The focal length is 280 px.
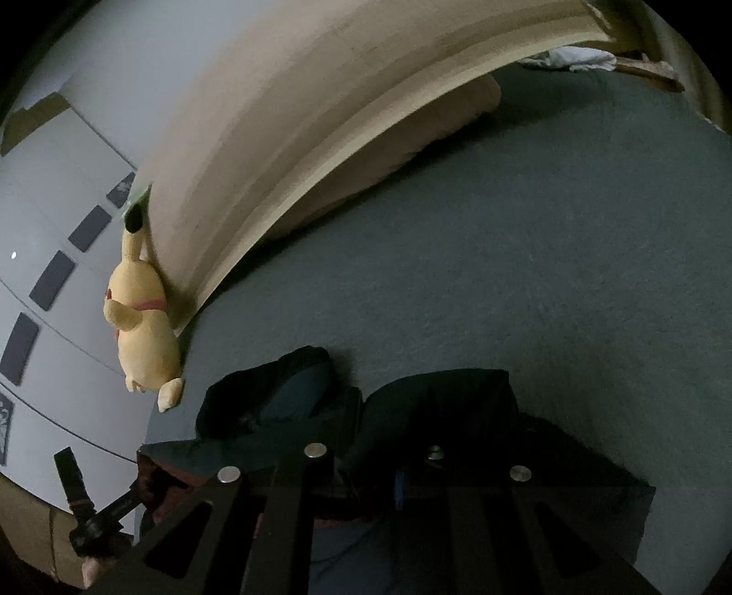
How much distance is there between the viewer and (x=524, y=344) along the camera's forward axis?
157 millimetres

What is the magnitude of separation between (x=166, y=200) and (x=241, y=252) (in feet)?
0.595

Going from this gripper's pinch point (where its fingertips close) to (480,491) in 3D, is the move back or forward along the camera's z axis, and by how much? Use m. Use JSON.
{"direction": "back", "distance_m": 0.065}

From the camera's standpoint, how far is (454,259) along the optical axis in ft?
0.750

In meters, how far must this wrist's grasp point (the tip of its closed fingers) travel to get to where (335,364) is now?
0.118

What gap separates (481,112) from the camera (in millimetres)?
308

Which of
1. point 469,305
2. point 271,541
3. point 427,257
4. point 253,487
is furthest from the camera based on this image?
point 427,257

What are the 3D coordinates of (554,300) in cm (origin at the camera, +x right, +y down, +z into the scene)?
(12.1, -1.5, 15.8)

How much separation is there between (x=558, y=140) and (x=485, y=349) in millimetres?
284

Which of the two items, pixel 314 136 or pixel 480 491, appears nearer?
pixel 480 491

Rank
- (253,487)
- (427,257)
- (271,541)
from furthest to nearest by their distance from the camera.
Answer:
(427,257), (253,487), (271,541)

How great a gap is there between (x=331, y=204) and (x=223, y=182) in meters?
0.169

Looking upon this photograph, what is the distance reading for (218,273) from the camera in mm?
461

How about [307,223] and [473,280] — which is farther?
[307,223]

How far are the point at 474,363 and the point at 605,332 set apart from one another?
0.090 m

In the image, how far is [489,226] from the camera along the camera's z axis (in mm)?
225

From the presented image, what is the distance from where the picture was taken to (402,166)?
0.384 meters

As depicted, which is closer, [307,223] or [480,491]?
[480,491]

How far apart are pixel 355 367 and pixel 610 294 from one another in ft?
0.655

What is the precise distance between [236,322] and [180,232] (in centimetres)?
19.5

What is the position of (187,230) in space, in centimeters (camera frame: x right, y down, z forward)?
(-30.9, -15.4, 38.6)

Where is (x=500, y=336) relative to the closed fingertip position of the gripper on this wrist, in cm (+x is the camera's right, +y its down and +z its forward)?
(8.3, -2.7, 4.1)

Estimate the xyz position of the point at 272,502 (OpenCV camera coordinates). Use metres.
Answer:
(-0.026, 0.048, 0.061)

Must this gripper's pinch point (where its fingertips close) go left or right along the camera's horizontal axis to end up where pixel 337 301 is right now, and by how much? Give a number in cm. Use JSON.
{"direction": "left", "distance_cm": 3.5}

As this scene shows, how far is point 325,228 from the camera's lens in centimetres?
40.1

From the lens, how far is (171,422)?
385mm

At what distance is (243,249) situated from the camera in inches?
16.48
